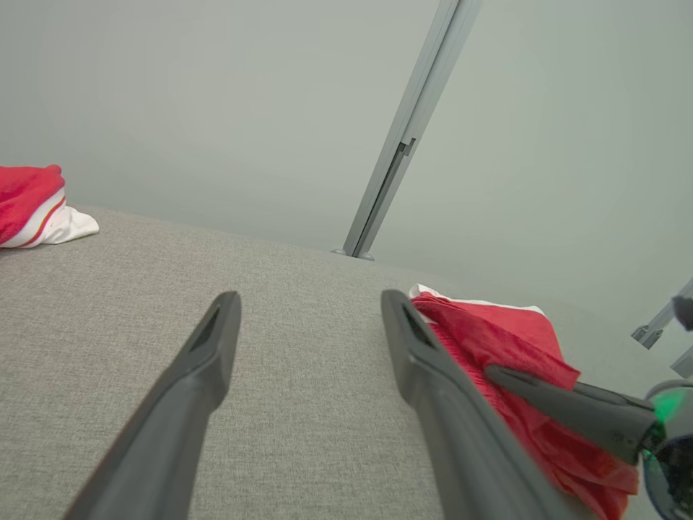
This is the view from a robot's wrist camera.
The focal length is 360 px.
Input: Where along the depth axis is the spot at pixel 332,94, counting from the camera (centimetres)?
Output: About 60.7 centimetres
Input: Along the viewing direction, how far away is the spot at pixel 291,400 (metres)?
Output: About 0.232 metres
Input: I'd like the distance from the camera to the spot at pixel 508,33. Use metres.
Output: About 0.618 metres
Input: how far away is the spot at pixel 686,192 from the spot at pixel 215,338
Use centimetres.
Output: About 114.4 centimetres
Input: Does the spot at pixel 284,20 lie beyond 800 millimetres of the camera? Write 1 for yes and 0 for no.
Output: 0
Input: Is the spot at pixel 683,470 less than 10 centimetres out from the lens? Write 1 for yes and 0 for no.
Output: 0
